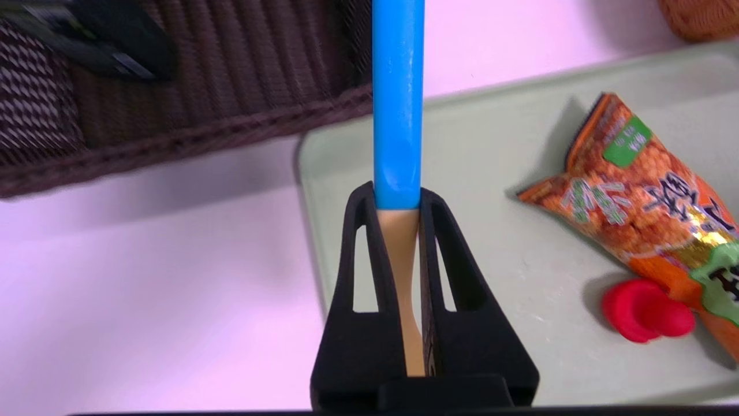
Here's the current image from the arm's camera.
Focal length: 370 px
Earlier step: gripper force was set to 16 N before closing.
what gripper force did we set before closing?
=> The gripper force was set to 16 N.
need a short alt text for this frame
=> Gripper holding a blue-and-tan object over a tabletop
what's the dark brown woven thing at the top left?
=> It's a woven basket, only partly in view.
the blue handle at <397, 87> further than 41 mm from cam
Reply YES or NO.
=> YES.
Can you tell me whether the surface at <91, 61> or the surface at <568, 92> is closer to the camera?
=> The surface at <91, 61>.
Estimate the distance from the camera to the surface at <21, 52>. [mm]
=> 268 mm.
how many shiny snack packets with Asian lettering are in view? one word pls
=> One
